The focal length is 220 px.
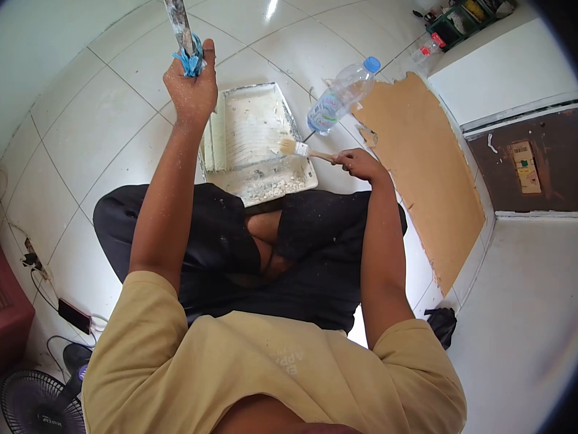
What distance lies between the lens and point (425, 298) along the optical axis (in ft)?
2.716

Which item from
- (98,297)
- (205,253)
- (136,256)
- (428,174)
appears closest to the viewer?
(136,256)

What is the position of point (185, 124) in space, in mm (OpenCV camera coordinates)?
(-153, -142, 287)

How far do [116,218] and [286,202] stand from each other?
0.377 meters

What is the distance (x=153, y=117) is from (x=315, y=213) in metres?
0.557

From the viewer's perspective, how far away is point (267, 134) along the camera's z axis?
0.603 meters

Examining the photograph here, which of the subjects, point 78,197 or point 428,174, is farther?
point 428,174

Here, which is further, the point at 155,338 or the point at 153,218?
the point at 153,218

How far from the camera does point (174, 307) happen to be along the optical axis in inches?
10.56

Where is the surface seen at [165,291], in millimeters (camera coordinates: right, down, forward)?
(-175, 108, 271)

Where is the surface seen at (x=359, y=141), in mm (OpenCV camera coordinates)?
(244, -254, 702)

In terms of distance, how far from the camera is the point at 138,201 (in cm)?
33.0

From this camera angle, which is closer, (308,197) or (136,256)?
(136,256)

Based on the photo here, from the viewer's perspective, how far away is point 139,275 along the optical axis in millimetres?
263

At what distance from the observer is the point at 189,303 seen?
390 millimetres

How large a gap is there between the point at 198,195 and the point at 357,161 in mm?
373

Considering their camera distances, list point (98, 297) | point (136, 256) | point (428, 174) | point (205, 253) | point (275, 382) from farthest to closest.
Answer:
1. point (428, 174)
2. point (98, 297)
3. point (205, 253)
4. point (136, 256)
5. point (275, 382)

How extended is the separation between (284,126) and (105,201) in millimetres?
507

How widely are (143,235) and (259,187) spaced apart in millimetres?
375

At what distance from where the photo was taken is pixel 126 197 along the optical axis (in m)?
0.329

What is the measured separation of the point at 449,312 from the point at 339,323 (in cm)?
81.4

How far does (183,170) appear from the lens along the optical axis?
0.304 m

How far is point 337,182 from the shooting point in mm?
684
